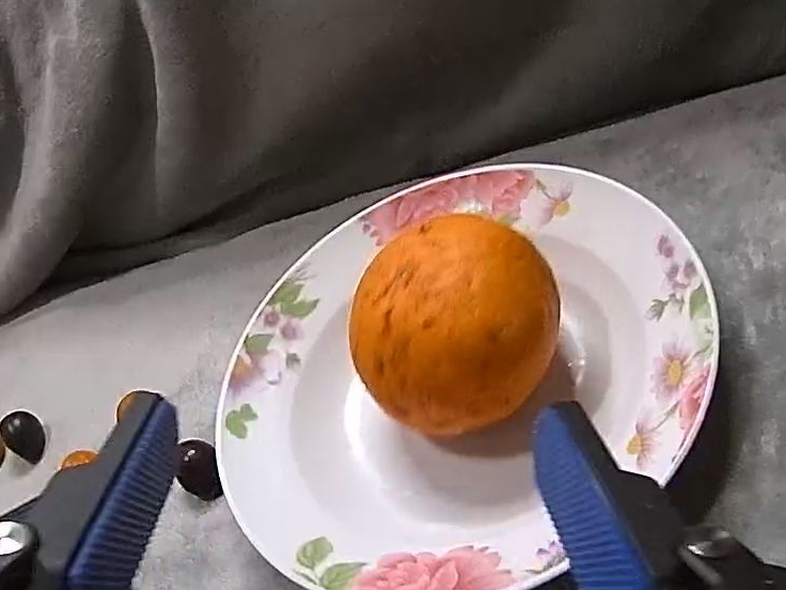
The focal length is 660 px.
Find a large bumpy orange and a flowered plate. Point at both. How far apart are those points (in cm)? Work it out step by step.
Large bumpy orange: pixel (454, 310), depth ≈ 18.7 cm
Flowered plate: pixel (383, 517), depth ≈ 20.2 cm
Difference across the image ≈ 7.3 cm
Depth difference = 20.2 − 18.7 = 1.5 cm
Straight-line distance = √(difference across the image² + depth difference²) = √(7.3² + 1.5²) = 7.5 cm
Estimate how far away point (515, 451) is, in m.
0.205
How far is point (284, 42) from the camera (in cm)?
29.3
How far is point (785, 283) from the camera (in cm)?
19.7
